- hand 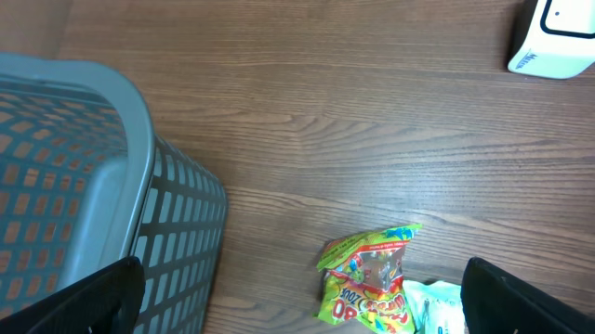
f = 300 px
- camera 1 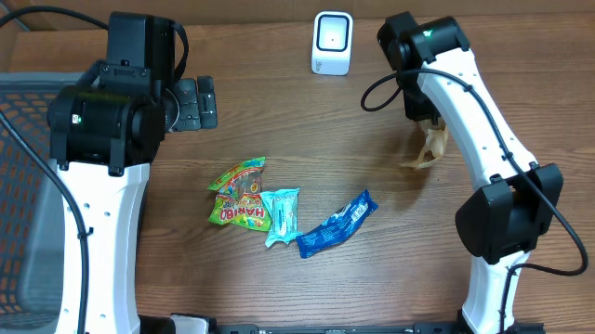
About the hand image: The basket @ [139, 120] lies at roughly 19.4 cm from the camera.
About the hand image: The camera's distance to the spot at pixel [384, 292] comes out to 37.5 cm.
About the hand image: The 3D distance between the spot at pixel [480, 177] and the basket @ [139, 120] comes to 42.6 cm.
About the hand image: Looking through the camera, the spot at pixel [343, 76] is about 47.9 cm away.
